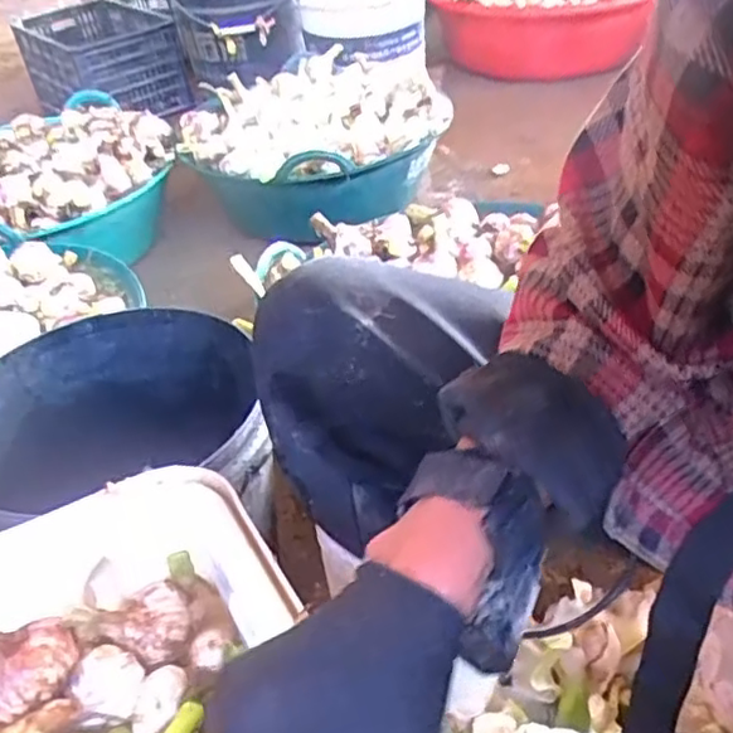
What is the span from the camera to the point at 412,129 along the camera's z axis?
1.33 m

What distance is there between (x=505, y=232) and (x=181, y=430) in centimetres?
52.2

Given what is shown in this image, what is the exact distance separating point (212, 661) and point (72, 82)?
6.309 feet

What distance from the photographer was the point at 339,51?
1.72 m

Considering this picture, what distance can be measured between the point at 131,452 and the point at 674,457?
0.56 metres

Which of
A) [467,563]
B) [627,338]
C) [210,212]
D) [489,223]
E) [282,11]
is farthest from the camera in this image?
[282,11]

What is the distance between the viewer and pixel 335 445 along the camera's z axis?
46.0 centimetres

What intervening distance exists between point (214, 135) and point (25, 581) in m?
1.11

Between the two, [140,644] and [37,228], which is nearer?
[140,644]

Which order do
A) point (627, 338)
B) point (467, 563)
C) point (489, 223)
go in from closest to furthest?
point (467, 563) < point (627, 338) < point (489, 223)

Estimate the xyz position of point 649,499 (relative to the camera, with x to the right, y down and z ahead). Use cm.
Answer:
(16.3, 7.7, 42.3)

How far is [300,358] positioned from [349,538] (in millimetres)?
148

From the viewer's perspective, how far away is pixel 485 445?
1.027 feet

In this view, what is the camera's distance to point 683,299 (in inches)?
11.38

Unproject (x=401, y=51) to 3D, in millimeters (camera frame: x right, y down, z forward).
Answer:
(80, -729, 1697)

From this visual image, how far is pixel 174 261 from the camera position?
135.5 cm

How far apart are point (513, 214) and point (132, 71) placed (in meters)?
1.32

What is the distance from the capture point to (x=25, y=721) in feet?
1.36

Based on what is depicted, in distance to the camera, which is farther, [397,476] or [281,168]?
[281,168]

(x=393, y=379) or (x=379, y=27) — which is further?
(x=379, y=27)

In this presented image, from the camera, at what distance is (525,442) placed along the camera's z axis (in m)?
0.31

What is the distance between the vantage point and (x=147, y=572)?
0.50 m

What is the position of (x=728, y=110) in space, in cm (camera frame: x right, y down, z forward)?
(11.2, -8.0, 22.8)
